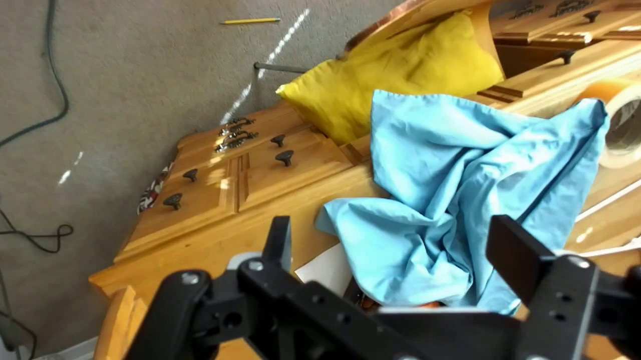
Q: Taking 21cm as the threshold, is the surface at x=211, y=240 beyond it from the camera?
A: Yes
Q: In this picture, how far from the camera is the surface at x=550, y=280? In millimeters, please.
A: 99mm
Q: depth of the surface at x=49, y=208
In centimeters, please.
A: 119.1cm
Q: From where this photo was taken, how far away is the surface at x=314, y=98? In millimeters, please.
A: 712mm
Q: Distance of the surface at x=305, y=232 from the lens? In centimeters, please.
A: 50.9cm
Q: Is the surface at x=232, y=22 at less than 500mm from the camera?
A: No
